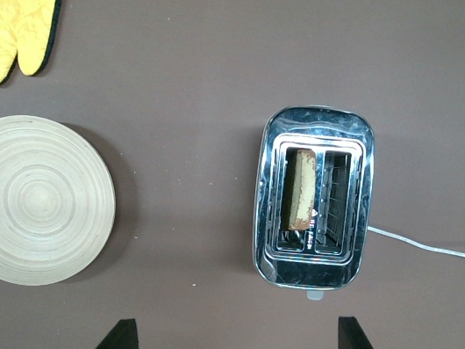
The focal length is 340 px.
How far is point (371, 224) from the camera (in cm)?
63.9
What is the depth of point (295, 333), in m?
0.657
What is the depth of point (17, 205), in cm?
62.5
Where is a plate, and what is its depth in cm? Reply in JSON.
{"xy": [46, 205], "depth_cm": 62.6}
